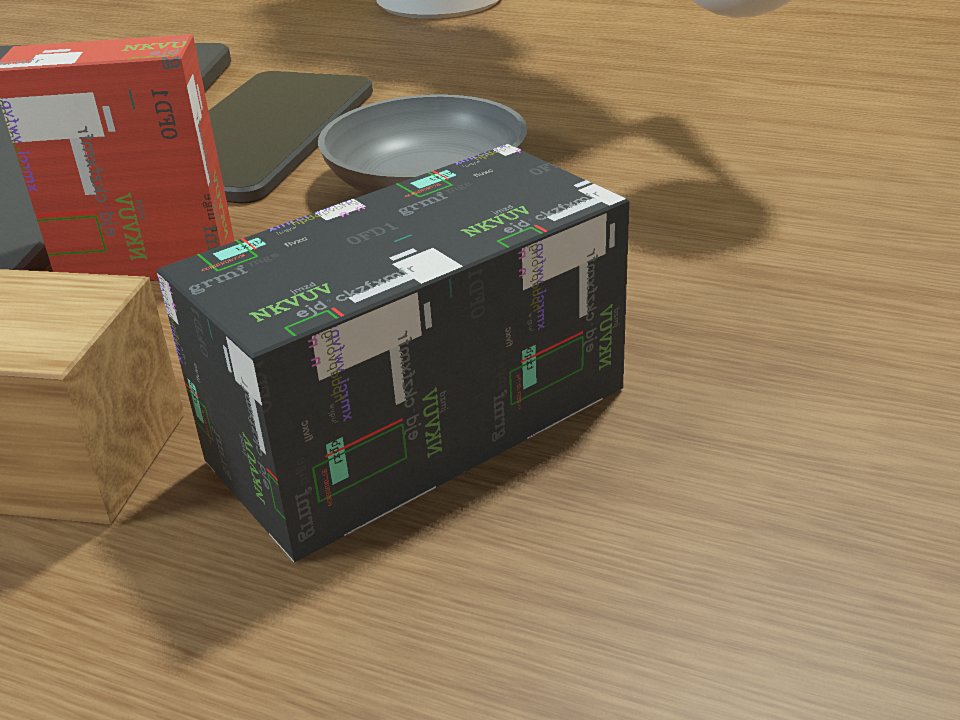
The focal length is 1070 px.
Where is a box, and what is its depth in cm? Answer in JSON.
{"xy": [116, 152], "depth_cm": 41.3}
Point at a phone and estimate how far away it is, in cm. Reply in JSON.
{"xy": [277, 126], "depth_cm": 55.9}
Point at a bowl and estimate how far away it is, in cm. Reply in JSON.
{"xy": [415, 137], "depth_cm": 53.7}
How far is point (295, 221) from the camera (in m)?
0.324
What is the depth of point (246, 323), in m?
0.277
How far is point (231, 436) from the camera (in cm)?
30.8
